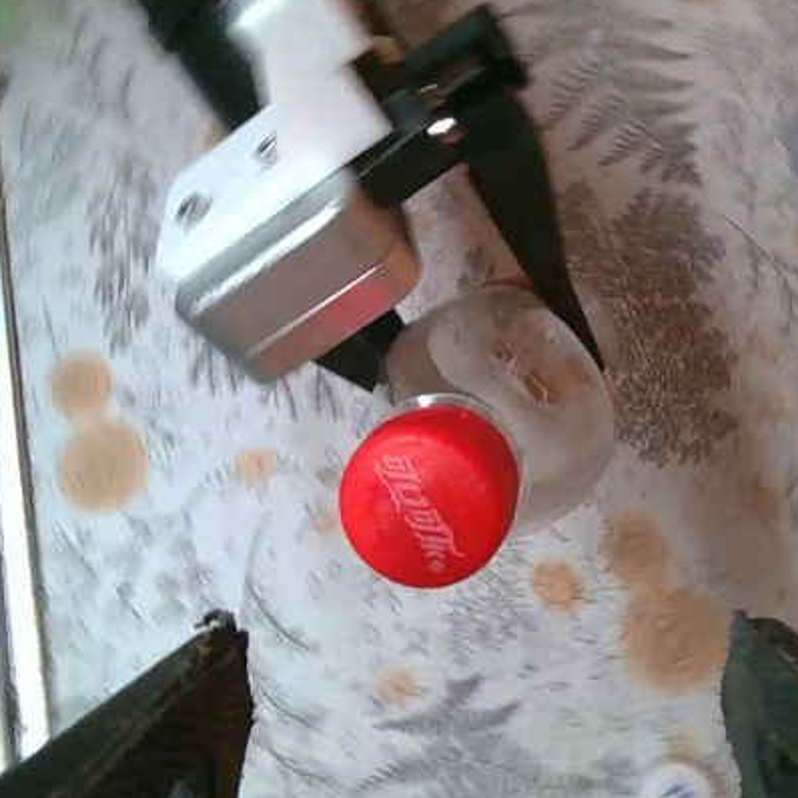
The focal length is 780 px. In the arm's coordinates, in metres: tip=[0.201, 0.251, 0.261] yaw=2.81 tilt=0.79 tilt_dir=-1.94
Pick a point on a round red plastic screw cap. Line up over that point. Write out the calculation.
Round red plastic screw cap: at (430, 494)
Where the gripper would land: (461, 655)
Offset right in the picture ≈ -0.008 m
Offset up in the picture ≈ 0.026 m
Picture right, in the arm's axes = (cos(yaw), sin(yaw)) = (cos(2.81), sin(2.81)) = (-0.946, 0.326)
Picture up, in the arm's axes = (-sin(yaw), cos(yaw)) = (-0.326, -0.946)
Move = offset right * picture right + offset up * picture up = -0.008 * (-0.946, 0.326) + 0.026 * (-0.326, -0.946) = (-0.001, -0.027) m
Goal = tip + move = (0.201, 0.251) + (-0.001, -0.027) = (0.200, 0.224) m
Length of the move = sqrt((-0.001)^2 + (-0.027)^2) = 0.027 m
Lined up before moving (within 0.02 m)? 0.027 >= 0.02, so no
